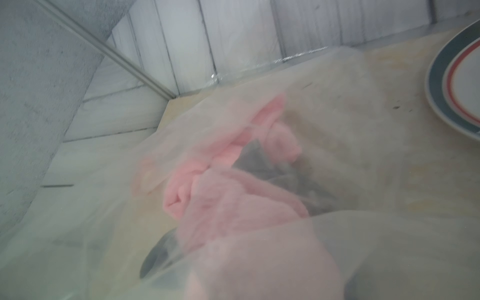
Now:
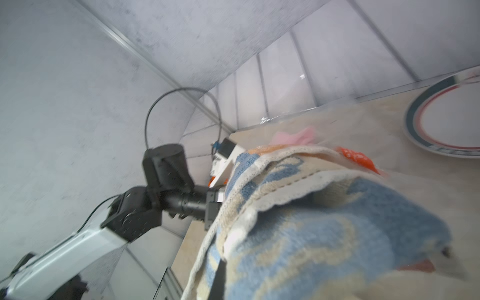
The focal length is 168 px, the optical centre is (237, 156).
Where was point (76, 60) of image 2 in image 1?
out of view
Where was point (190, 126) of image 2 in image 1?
[96, 84]
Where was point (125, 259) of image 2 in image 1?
out of view
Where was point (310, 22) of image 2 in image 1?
out of view
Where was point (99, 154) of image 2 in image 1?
out of view
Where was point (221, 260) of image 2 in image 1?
out of view
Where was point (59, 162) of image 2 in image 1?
out of view
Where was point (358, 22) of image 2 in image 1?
out of view
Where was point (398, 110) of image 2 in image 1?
[408, 68]
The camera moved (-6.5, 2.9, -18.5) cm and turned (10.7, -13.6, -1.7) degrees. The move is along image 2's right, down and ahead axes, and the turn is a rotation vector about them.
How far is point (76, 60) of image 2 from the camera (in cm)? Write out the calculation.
In image 1: out of view, so can't triangulate
Depth ≈ 59.4 cm
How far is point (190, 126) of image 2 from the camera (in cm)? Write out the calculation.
In image 1: (96, 84)
Lens distortion: small, but non-square pixels can throw off triangulation
Depth ≈ 84.2 cm
